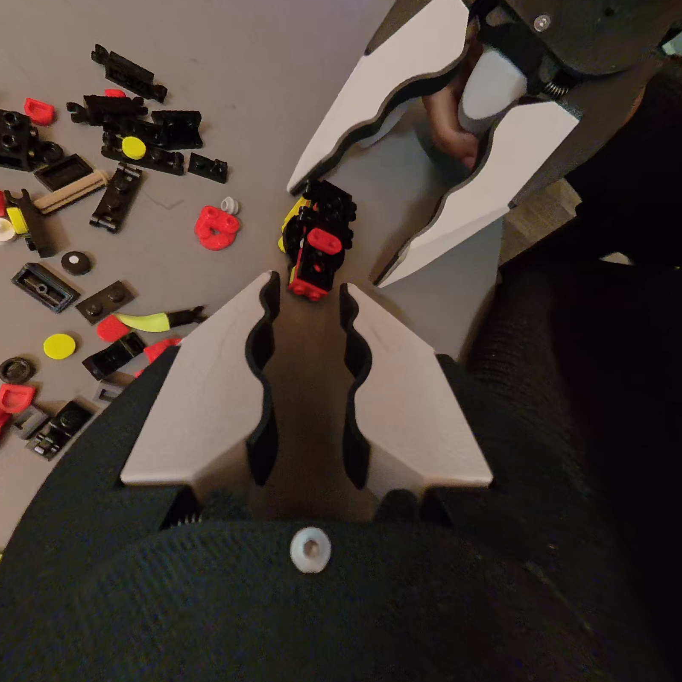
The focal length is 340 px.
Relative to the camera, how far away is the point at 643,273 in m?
0.240

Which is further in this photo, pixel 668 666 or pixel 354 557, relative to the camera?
pixel 668 666

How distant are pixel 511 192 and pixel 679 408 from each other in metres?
0.124

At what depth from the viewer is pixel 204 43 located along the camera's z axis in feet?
0.496

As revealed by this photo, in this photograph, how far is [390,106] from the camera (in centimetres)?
14.8

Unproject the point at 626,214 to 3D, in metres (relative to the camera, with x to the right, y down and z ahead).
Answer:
(0.234, -0.106, 0.295)

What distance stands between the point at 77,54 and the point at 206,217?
8.0 centimetres

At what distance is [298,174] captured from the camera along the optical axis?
0.154m

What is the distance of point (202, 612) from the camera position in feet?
0.150

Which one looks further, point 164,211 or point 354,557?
point 164,211

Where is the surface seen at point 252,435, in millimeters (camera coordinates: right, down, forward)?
(-19, 19, 71)

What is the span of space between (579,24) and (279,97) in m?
0.131

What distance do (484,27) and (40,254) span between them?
187 millimetres

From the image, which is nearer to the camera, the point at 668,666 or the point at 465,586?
the point at 465,586

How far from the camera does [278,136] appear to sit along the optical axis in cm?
16.7

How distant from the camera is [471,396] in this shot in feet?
0.277

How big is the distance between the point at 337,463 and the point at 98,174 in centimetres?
14.6

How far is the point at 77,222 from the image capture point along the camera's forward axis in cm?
11.1

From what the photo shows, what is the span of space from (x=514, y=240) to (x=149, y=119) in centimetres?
173.7

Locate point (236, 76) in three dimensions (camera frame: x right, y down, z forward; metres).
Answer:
(-0.053, -0.133, 0.159)

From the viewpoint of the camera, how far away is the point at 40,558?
5.2 centimetres
